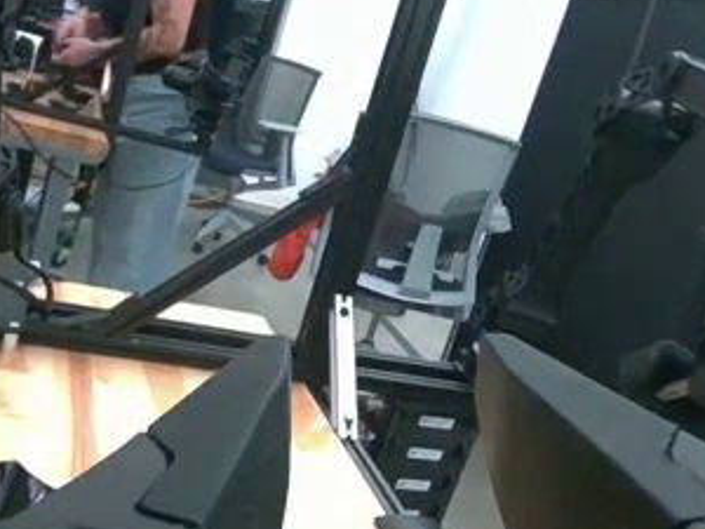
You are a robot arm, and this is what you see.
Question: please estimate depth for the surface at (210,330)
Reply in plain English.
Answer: Measured from the camera, the surface at (210,330) is 82.7 cm away.

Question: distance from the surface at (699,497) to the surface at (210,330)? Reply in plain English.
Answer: From the surface at (699,497) to the surface at (210,330) it is 78.7 cm.

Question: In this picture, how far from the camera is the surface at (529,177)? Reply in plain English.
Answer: The camera sees the surface at (529,177) at a depth of 286.2 cm.

